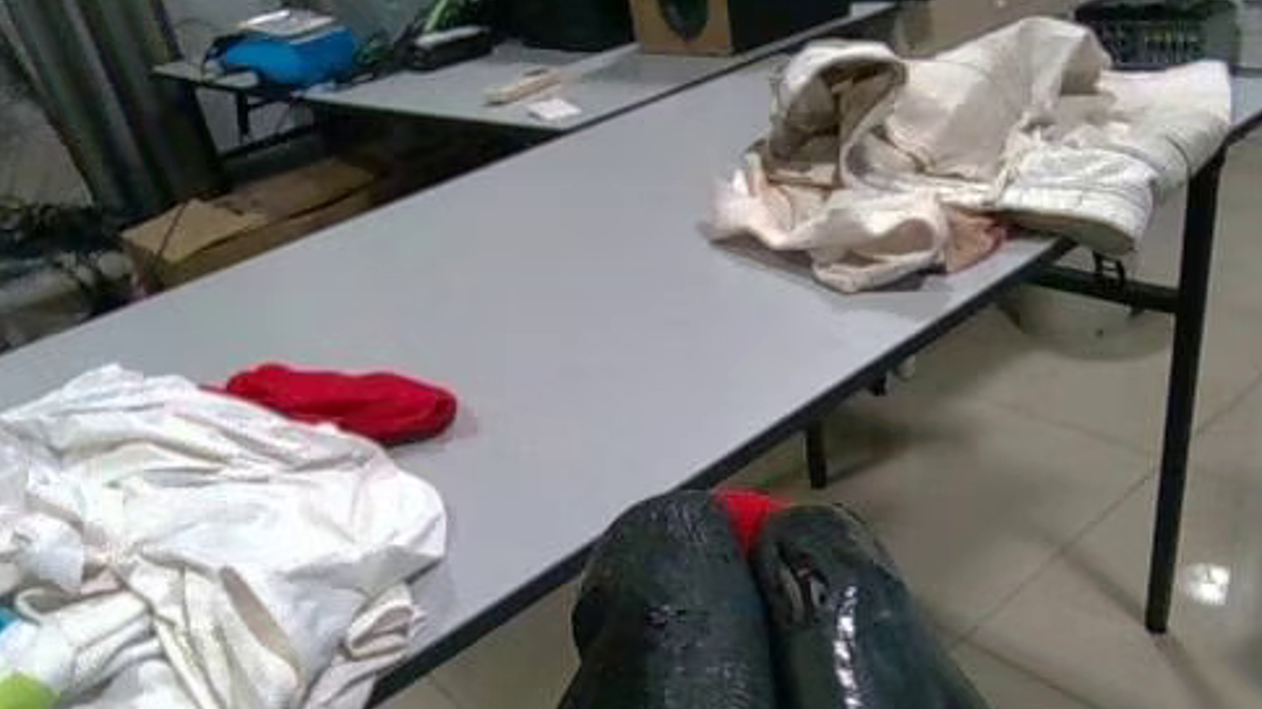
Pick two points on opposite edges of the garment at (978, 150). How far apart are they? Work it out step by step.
Actual size ~ 44.3 cm
Opposite edges: (730, 178), (1228, 123)
Apparent size = sqrt((1228 - 730)**2 + (178 - 123)**2) = 501 px
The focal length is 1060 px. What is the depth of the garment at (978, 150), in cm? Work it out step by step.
Depth = focal length * actual size / apparent size = 1060 * 44.3 / 501 = 93.7 cm
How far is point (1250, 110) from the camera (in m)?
1.023
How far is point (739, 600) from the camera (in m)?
0.075
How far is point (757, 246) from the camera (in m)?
0.910
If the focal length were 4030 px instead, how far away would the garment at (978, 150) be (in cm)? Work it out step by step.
Depth = focal length * actual size / apparent size = 4030 * 44.3 / 501 = 356.3 cm
